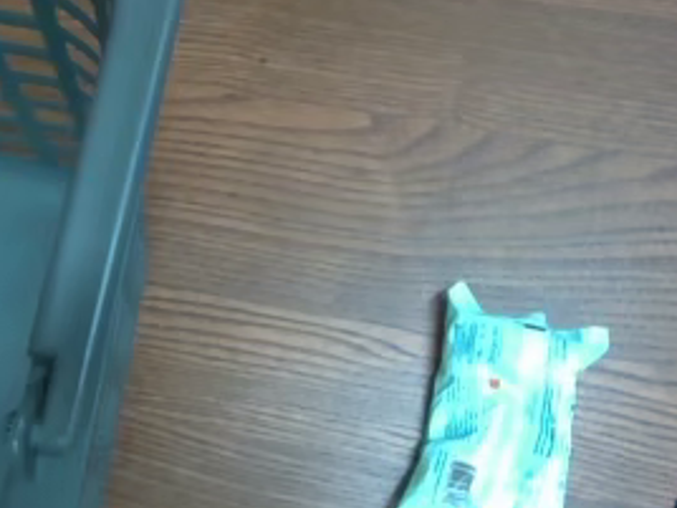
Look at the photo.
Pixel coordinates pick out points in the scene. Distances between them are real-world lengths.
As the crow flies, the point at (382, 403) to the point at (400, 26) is 22.4 cm.
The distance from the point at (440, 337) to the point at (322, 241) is 8.3 cm.
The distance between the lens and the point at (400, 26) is 50.3 cm.
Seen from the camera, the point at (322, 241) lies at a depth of 46.7 cm.
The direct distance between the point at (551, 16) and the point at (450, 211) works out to 13.9 cm.
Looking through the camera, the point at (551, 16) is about 51.1 cm away.
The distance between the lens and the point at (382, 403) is 44.9 cm.
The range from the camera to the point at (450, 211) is 47.7 cm.
